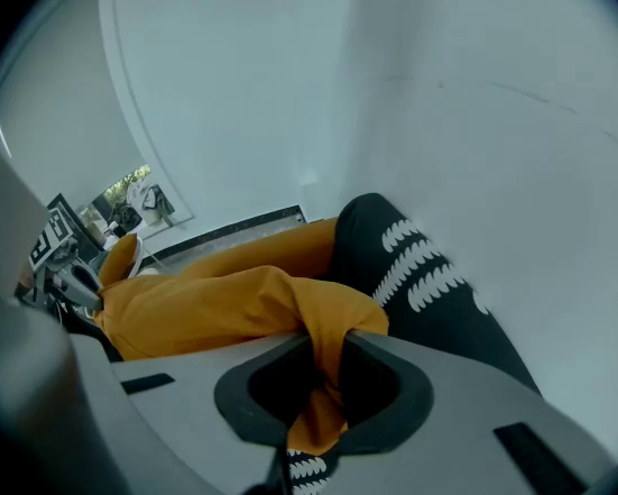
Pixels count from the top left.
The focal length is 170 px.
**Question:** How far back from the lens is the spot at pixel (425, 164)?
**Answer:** 23.4 centimeters

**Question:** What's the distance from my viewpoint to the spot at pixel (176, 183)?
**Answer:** 102.1 centimeters

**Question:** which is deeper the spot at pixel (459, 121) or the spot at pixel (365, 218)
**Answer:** The spot at pixel (365, 218)

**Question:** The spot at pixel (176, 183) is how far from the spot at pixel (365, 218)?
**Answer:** 131.0 centimeters

